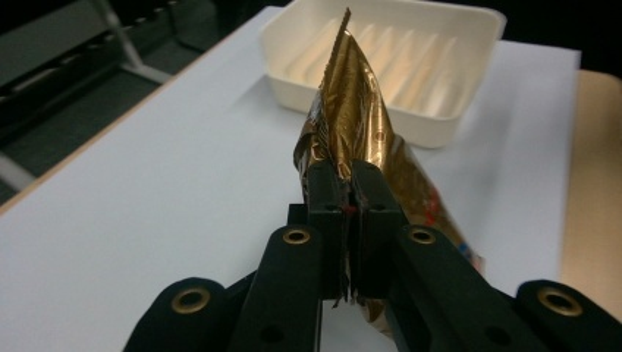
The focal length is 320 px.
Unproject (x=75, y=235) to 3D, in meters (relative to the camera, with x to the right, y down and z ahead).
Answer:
(-0.227, 0.058, 0.306)

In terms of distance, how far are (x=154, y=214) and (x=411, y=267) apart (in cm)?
30.4

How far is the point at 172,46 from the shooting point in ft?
5.94

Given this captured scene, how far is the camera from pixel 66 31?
53.62 inches

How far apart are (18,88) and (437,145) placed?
2.13 meters

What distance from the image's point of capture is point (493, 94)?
1.260 feet

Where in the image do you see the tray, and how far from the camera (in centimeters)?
[411, 59], 35.3 centimeters

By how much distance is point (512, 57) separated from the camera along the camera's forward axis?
0.43 meters

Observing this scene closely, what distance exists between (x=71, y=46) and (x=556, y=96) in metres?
1.76

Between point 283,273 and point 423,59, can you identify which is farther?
point 423,59

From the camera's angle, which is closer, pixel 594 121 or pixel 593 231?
pixel 593 231

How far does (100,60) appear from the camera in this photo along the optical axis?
1.80m

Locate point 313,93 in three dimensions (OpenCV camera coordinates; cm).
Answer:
(0.4, -8.9, 34.3)

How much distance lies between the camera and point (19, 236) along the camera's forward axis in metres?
0.31

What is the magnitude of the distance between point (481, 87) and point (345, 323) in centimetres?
33.2

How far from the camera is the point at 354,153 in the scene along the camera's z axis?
11.3 centimetres

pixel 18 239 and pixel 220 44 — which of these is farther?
pixel 220 44

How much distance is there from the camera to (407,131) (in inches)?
12.64
